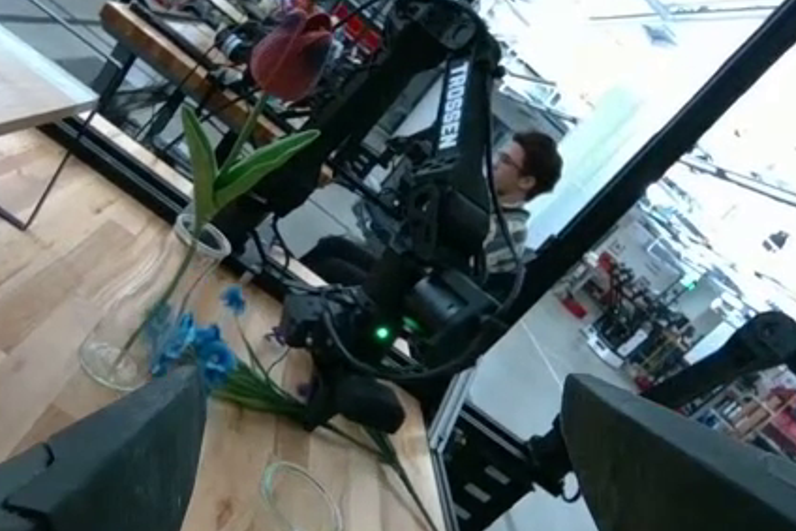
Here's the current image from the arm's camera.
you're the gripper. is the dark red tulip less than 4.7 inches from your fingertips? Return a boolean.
false
